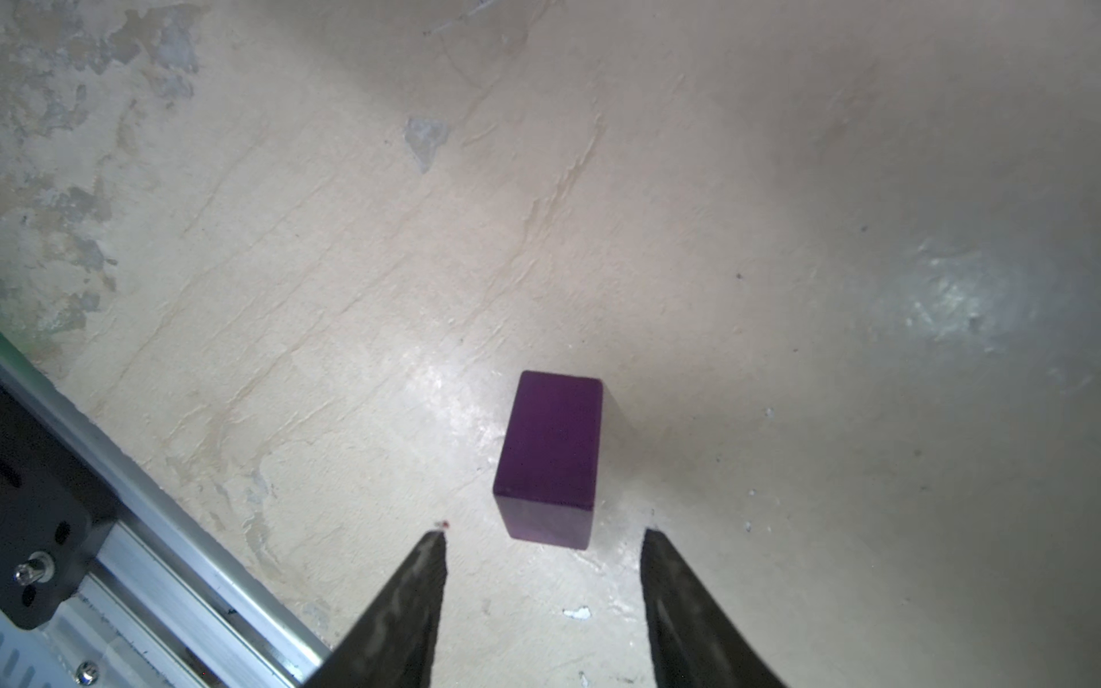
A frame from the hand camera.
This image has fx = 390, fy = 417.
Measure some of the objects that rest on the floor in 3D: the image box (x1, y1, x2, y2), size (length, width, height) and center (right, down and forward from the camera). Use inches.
purple rectangular block: [493, 371, 603, 549], [2.0, 1.1, 1.2], [0.0, 1.4, 4.9] in

